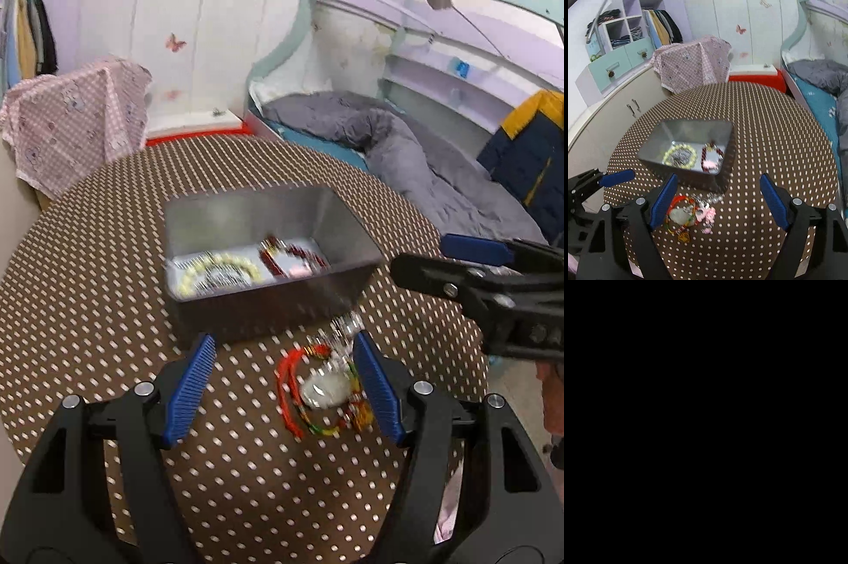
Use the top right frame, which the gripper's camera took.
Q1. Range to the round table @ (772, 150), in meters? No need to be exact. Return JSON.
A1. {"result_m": 0.22}

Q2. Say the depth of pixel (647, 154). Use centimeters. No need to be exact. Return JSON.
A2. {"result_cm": 22}

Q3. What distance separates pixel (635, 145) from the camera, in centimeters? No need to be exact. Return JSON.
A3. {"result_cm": 33}

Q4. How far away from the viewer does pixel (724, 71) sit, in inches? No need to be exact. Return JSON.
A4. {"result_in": 51}

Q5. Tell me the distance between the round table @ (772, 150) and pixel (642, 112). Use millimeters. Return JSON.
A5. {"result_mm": 996}

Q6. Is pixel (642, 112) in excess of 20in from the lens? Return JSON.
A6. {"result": true}

